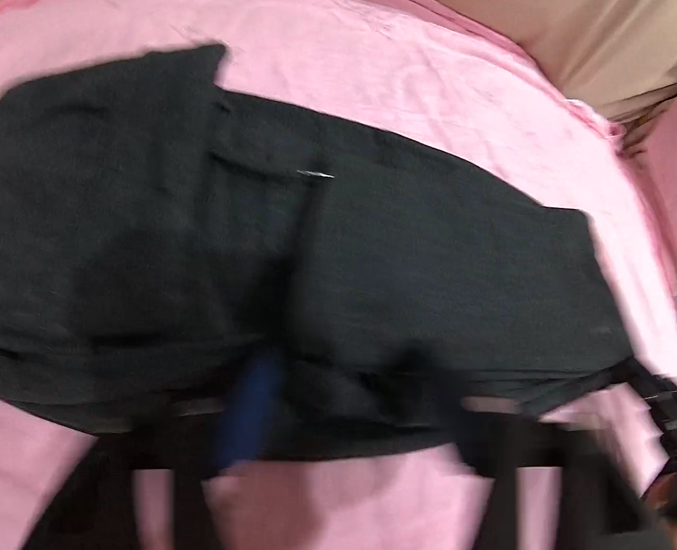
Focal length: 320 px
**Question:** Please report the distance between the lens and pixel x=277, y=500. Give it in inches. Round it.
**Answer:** 4 in

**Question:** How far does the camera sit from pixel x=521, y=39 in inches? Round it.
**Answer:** 15 in

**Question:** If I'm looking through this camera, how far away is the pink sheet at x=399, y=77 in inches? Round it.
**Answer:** 11 in

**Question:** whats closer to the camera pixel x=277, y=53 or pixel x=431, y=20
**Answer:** pixel x=277, y=53

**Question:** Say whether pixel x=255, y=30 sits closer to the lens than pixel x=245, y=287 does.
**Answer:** no

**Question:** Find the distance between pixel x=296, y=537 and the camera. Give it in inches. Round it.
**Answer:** 4 in

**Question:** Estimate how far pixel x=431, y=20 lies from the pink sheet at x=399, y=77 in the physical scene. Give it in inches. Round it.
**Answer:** 9 in

